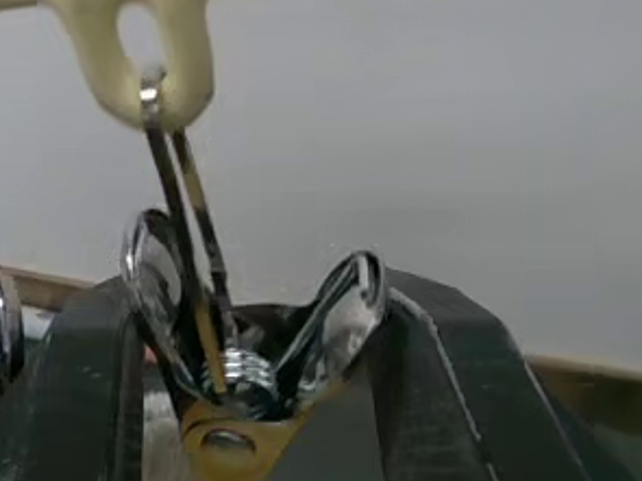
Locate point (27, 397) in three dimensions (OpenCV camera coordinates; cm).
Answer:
(-2.6, 1.4, 7.3)

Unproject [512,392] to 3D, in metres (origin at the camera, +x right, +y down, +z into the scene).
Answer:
(0.016, 0.013, 0.077)

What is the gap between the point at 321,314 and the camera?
0.100 meters

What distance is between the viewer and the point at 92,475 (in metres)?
0.065

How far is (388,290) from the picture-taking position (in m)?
0.094

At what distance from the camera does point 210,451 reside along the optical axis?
11.3cm

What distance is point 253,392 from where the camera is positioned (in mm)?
101

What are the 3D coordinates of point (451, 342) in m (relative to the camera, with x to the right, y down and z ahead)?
(0.012, 0.009, 0.082)

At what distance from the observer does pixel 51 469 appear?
0.065 meters

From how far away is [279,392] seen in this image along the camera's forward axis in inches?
4.03

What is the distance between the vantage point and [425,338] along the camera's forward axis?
0.279ft

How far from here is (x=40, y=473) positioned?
0.065 m
